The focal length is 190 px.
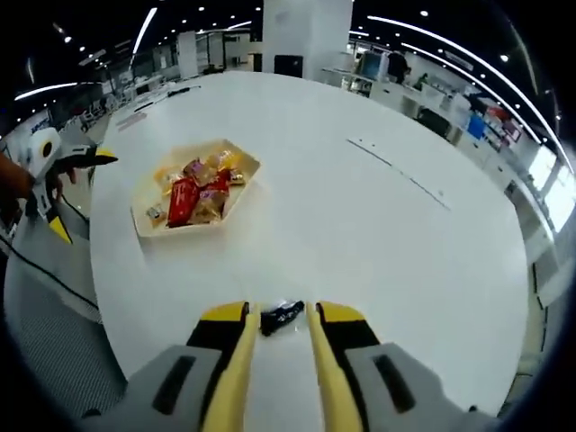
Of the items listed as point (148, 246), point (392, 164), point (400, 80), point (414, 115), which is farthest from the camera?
point (400, 80)

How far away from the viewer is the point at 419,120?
2.071 m

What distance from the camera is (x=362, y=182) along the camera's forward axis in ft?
1.015

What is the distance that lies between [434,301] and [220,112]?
2.267 feet

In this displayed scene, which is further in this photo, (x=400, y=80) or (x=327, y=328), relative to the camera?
(x=400, y=80)

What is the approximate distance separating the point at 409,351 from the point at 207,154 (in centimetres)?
42.9

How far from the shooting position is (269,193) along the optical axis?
280 millimetres

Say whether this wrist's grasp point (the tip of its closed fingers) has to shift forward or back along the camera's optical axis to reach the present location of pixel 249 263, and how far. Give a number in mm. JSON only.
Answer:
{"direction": "forward", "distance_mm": 80}

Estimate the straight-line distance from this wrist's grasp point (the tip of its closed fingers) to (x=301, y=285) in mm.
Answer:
68

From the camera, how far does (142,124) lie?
1.665 ft

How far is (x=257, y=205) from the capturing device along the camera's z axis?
0.263 m

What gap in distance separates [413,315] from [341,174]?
25.5 centimetres

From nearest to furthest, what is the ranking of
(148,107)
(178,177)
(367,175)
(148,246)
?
1. (148,246)
2. (178,177)
3. (367,175)
4. (148,107)

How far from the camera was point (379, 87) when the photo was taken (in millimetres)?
1576

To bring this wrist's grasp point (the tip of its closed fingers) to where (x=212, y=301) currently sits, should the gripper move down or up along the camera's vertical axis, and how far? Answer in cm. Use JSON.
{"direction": "down", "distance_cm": 3.1}

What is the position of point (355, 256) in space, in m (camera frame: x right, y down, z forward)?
(0.088, 0.045, 0.218)

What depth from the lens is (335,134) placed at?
1.396 ft

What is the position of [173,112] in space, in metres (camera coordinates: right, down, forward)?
(-0.426, -0.411, 0.546)

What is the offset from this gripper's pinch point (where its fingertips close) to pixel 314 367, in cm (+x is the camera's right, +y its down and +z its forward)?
(1.7, 8.5, 1.1)

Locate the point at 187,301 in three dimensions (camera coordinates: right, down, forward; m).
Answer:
(-0.105, 0.088, 0.173)

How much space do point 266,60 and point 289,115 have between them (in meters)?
2.964

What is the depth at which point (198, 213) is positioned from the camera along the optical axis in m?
0.199

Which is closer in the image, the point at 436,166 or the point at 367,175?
the point at 367,175

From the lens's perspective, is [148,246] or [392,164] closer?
[148,246]

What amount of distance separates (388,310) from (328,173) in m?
0.238

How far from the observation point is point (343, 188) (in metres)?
0.296

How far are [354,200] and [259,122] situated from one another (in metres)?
0.329
